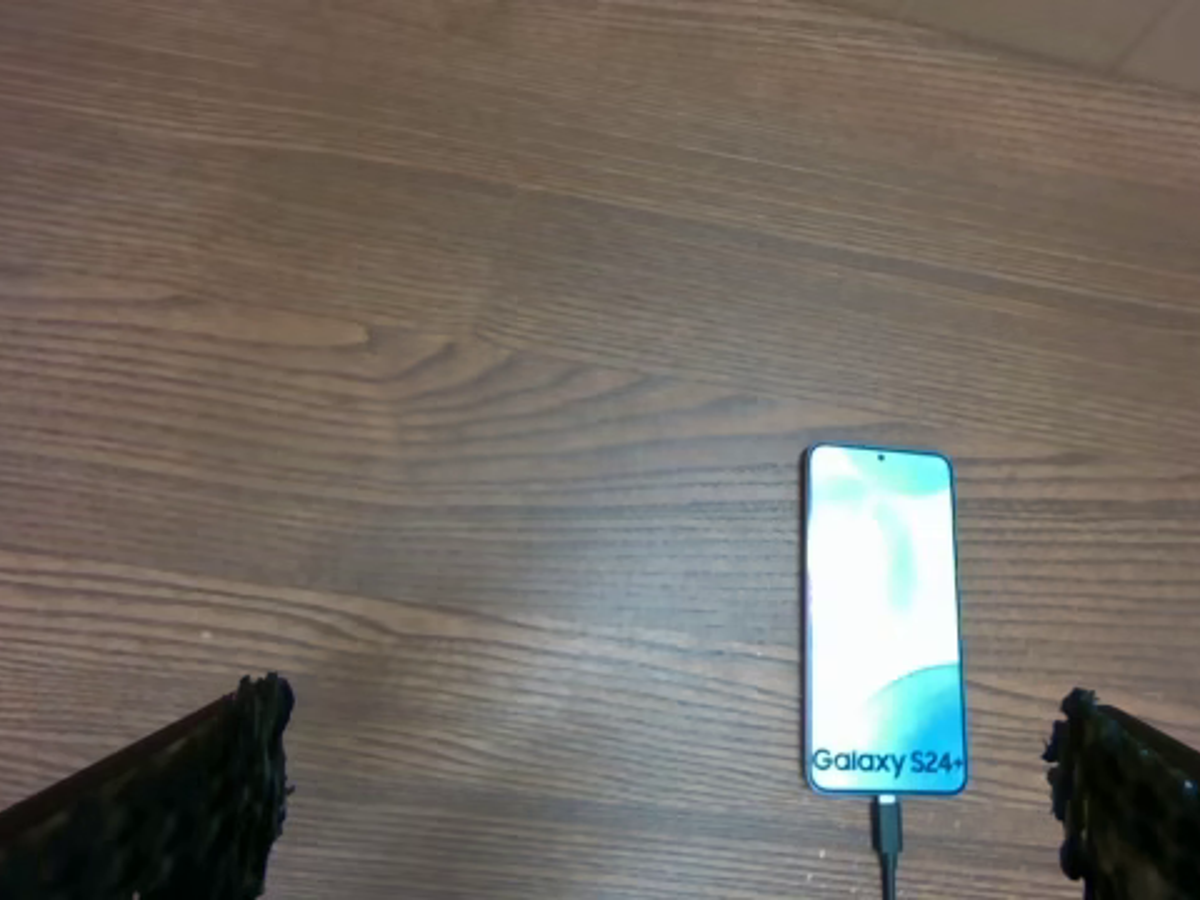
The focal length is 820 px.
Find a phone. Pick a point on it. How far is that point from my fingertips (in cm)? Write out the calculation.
Where the fingertips would meet: at (671, 739), depth ≈ 9.5 cm
Phone: at (886, 683), depth ≈ 36.5 cm
Forward = object depth - fingertip depth = 36.5 - 9.5 = 27.0 cm
Right of the fingertips ≈ 9.4 cm
Down from the fingertips ≈ 7.1 cm
Total distance = √(forward² + right² + down²) = √(27.0² + 9.4² + 7.1²) = 29.5 cm
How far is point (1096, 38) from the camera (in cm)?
48.6
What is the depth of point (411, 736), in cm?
33.2
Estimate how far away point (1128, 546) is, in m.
0.416
